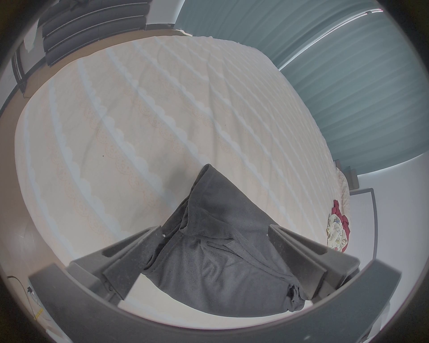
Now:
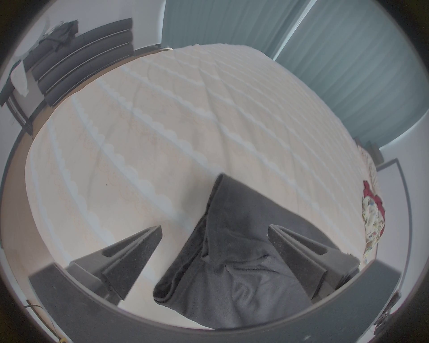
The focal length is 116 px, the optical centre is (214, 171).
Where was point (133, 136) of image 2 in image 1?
[135, 115]
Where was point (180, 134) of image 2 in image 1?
[179, 122]
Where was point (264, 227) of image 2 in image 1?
[236, 217]
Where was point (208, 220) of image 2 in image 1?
[191, 202]
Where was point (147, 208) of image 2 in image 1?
[139, 183]
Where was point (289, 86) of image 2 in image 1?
[286, 99]
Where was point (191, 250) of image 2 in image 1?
[172, 225]
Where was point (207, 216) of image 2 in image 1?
[190, 195]
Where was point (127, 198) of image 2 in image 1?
[121, 171]
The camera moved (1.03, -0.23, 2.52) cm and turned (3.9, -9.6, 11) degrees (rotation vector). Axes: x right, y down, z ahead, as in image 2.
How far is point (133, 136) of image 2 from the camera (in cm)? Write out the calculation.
Match in image 1: (135, 115)
Lens distortion: too large to triangulate
Depth ≈ 14.6 cm
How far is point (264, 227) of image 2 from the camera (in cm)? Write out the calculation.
Match in image 1: (236, 217)
Lens distortion: too large to triangulate
Depth ≈ 14.3 cm
